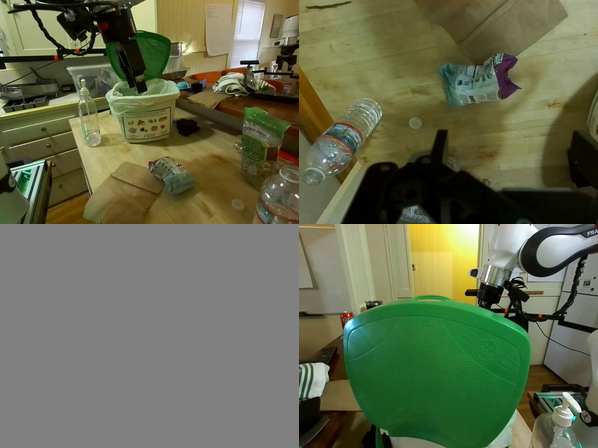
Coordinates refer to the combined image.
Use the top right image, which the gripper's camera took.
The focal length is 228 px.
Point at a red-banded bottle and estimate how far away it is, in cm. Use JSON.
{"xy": [342, 141], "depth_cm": 36.7}
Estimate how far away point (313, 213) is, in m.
1.740
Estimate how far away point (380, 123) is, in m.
0.513
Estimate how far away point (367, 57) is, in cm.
42.6
